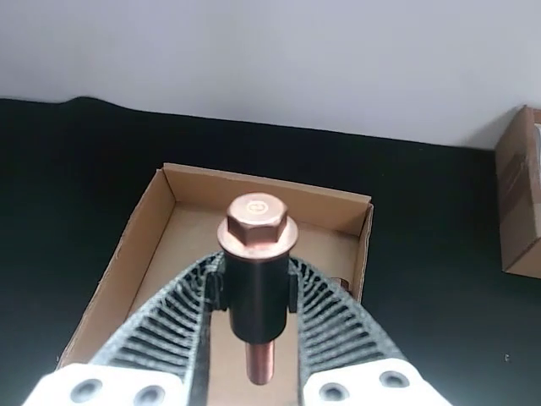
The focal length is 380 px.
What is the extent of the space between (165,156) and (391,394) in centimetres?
32.6

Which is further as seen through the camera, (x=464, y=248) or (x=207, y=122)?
(x=207, y=122)

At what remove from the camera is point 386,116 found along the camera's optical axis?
33.9 cm

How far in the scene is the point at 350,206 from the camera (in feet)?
0.898

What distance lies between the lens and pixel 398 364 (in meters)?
0.081

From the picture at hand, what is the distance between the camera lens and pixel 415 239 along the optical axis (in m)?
0.295

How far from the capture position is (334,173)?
1.099 ft

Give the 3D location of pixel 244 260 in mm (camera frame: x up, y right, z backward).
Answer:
(-16, -10, -107)

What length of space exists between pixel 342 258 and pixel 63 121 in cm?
32.0

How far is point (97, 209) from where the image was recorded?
0.331 metres

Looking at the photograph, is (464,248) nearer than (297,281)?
No

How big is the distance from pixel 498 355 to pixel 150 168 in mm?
310

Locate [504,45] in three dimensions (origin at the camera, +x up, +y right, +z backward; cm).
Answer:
(11.0, 15.5, -26.5)

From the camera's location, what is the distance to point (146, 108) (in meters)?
0.396

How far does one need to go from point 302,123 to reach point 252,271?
277 millimetres

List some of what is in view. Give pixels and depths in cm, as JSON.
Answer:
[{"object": "copper bolt", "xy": [256, 224], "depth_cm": 10.3}, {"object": "sleeved bolt", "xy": [254, 292], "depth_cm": 11.4}, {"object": "open cardboard box", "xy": [165, 199], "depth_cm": 30.4}]

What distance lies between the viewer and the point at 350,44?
0.951 ft

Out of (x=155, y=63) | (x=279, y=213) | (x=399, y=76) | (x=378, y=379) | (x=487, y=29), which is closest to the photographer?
(x=378, y=379)
